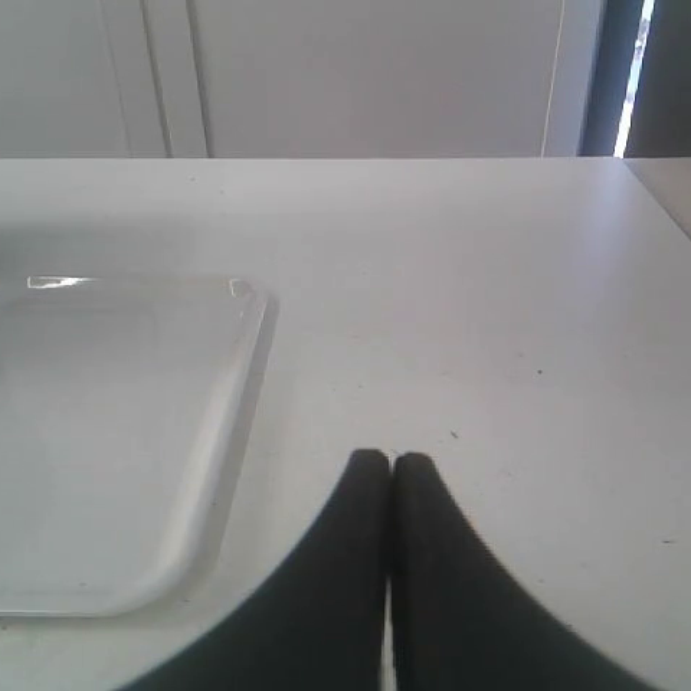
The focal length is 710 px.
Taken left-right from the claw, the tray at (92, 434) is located 0.154 meters left.
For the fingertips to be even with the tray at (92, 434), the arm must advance 0.231 meters.
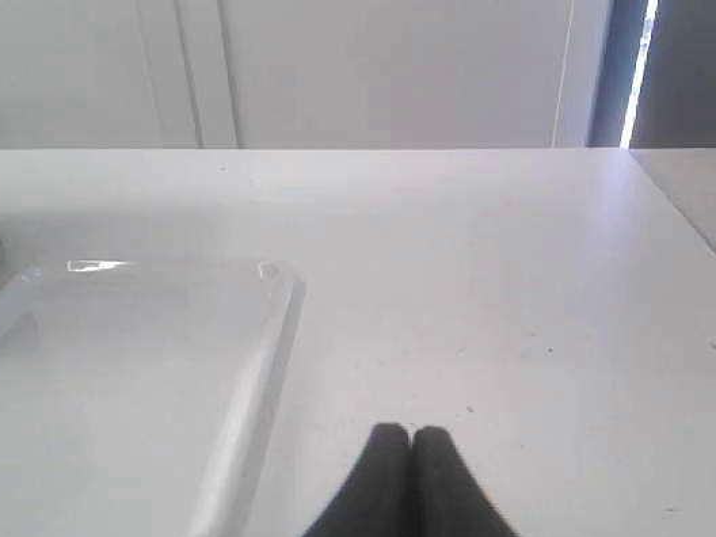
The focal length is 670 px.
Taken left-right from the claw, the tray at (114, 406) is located 0.163 meters left.
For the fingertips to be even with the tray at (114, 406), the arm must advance 0.233 meters.
